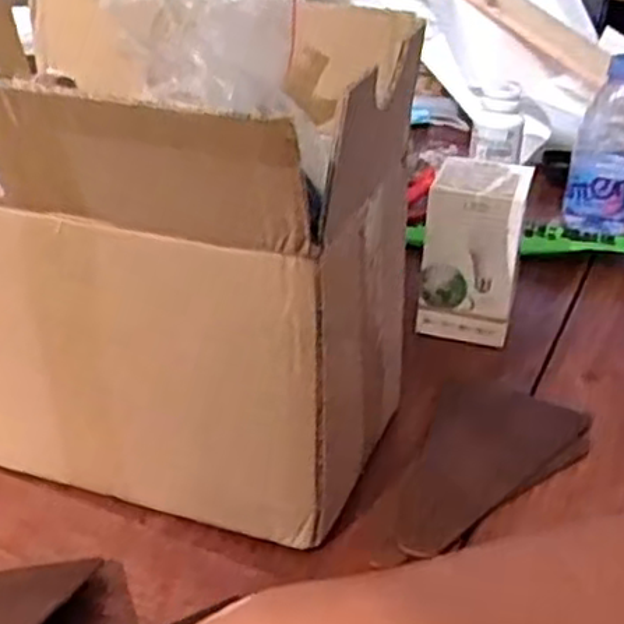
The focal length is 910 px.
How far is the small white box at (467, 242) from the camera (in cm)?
66.4
